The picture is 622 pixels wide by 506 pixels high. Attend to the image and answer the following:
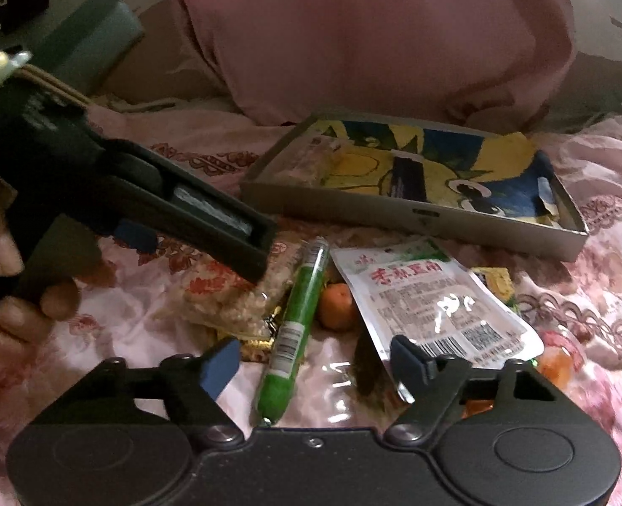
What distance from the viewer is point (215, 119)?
54.7 cm

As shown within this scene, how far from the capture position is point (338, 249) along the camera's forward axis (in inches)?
10.67

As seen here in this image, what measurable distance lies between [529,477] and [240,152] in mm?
438

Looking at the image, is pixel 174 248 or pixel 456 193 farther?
pixel 456 193

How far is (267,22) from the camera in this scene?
0.544m

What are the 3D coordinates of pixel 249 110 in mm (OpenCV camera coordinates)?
(-119, -274, 557)

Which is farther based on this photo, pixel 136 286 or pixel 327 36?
pixel 327 36

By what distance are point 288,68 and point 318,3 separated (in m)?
0.166

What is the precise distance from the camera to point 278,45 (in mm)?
570

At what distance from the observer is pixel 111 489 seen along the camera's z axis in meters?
0.033

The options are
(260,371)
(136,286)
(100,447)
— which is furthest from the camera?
(136,286)

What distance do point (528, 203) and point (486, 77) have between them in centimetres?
34.2

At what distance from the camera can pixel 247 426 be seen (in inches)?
5.86

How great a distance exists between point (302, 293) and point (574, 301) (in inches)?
8.75

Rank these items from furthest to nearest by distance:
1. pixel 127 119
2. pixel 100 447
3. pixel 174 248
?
1. pixel 127 119
2. pixel 174 248
3. pixel 100 447

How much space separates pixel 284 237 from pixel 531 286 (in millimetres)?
222

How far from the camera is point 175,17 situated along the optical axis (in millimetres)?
491

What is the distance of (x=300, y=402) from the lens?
164mm

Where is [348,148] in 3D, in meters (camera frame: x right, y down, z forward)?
(0.053, -0.151, 0.435)

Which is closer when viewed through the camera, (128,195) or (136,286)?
(128,195)

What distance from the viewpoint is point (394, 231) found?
285mm

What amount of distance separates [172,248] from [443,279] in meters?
0.236

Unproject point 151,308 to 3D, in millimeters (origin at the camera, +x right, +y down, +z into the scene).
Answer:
(-119, 40, 211)
